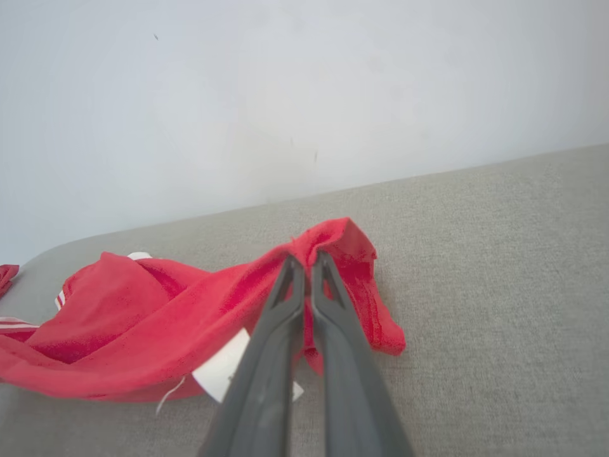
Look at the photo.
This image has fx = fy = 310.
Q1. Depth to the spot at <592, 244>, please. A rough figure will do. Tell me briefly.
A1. Roughly 209 millimetres from the viewpoint.

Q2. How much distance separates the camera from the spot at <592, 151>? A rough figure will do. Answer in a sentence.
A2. The camera is 324 millimetres from the spot at <592, 151>.

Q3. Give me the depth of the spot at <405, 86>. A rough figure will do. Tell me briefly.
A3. Estimated at 460 millimetres.

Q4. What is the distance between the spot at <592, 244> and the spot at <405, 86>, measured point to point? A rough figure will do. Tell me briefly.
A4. Just about 338 millimetres.

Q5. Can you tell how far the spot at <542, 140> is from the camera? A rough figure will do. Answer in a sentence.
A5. The camera is 449 millimetres from the spot at <542, 140>.

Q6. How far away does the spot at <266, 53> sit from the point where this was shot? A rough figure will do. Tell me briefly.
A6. Maybe 480 millimetres.

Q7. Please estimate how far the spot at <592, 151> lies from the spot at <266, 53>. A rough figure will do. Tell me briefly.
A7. Roughly 441 millimetres.

